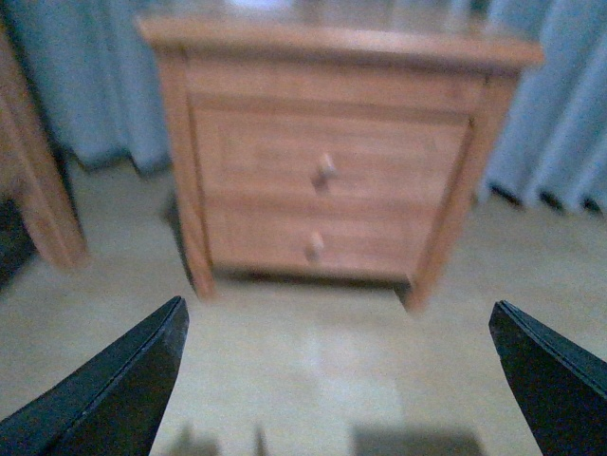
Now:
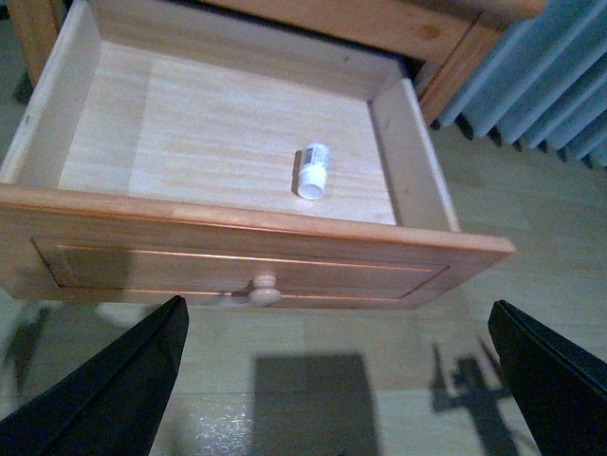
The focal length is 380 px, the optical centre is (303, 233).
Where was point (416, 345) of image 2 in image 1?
hidden
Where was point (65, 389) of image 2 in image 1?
on the gripper
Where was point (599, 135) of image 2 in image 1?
out of view
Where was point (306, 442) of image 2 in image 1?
out of view
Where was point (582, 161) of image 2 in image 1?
out of view
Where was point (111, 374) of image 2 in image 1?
on the gripper
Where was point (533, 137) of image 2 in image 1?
out of view
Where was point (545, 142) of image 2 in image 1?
out of view
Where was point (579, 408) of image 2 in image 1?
on the gripper
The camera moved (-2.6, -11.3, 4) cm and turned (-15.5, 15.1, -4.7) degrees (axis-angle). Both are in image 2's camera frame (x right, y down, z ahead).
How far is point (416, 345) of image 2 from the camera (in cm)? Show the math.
In image 1: hidden, so can't triangulate
Estimated depth ~ 65.8 cm
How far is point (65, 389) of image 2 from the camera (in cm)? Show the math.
In image 1: it moves with the camera, so can't triangulate
Estimated depth ~ 6.5 cm
